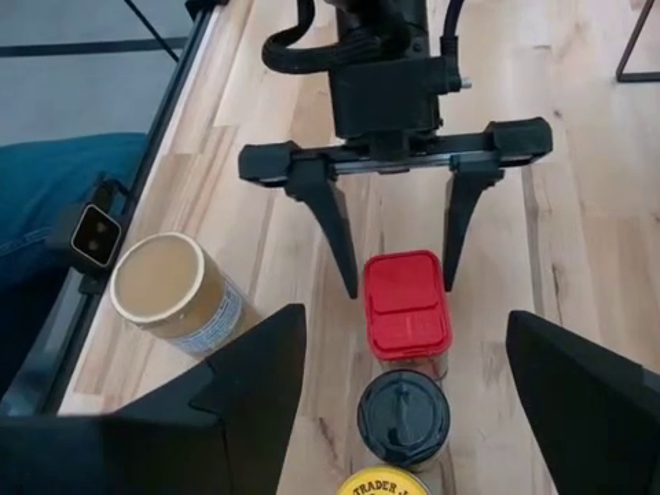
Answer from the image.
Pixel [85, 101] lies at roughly 174cm from the camera.
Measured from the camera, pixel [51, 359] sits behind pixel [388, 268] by 11cm.
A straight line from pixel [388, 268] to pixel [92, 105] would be 180cm long.
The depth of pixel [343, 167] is 27cm.
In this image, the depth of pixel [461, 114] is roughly 43cm.
